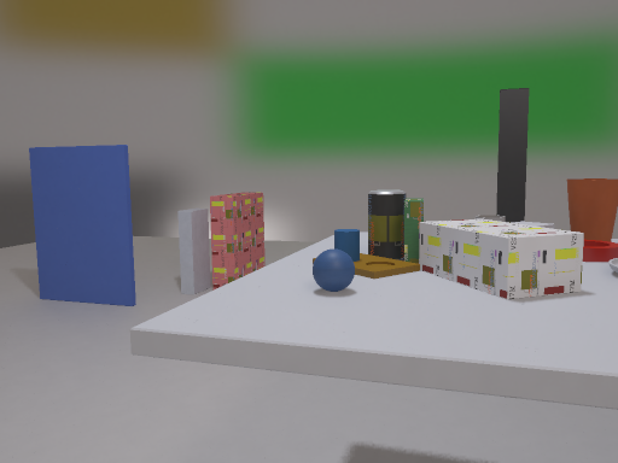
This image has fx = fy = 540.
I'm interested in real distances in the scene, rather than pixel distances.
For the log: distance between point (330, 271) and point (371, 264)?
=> 7.8 inches.
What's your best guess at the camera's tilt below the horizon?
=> 7°.
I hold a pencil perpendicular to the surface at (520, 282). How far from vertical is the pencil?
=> 90°.
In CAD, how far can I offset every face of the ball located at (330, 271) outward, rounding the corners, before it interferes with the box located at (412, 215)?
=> 6.9 inches.
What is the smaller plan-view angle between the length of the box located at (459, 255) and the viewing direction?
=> 19°.
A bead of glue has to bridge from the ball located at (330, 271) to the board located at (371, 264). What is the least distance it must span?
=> 2.8 inches.
